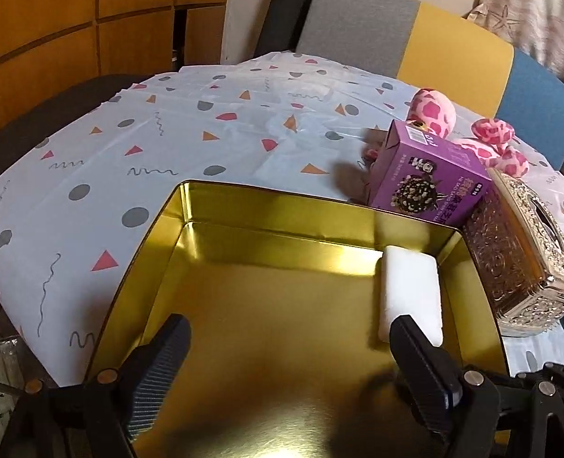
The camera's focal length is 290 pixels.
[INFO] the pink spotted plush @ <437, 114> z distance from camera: 32.2 centimeters
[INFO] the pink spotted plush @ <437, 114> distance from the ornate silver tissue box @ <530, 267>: 23.5 centimeters
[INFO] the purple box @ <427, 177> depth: 26.1 centimeters
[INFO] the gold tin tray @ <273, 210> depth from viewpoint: 25.9 centimeters
